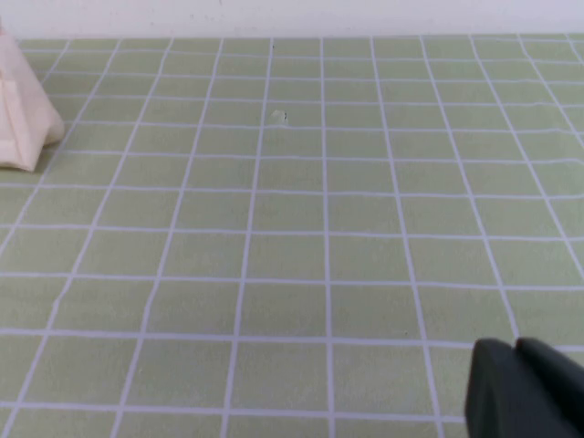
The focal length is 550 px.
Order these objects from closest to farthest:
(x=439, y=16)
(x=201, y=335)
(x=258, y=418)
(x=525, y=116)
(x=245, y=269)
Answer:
(x=258, y=418) < (x=201, y=335) < (x=245, y=269) < (x=525, y=116) < (x=439, y=16)

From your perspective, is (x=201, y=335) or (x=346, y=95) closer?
(x=201, y=335)

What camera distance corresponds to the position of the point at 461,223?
358 mm

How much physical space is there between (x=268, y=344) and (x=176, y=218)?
114 millimetres

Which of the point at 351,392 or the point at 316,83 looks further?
the point at 316,83

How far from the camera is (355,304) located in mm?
309

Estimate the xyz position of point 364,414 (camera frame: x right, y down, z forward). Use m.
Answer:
(0.038, 0.089, 0.260)

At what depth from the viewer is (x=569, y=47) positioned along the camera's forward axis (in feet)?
1.790

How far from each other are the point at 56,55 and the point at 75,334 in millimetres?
323

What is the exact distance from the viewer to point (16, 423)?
25.4 cm

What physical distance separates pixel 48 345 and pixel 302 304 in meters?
0.135

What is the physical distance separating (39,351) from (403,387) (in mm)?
184

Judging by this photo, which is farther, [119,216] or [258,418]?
[119,216]

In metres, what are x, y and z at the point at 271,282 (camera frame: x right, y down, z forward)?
(-0.007, 0.033, 0.319)

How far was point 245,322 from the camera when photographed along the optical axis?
29.8 centimetres

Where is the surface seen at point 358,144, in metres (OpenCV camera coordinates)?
(0.057, -0.062, 0.422)

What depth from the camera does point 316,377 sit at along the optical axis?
27.5 centimetres

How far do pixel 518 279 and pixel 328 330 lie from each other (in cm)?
11.9

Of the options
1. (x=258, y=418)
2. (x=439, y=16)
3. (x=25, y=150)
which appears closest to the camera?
(x=258, y=418)

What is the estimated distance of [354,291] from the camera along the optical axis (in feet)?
1.035

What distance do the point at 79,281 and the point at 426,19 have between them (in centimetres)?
42.7

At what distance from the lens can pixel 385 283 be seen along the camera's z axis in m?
0.320

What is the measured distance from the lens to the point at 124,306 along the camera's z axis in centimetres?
30.4
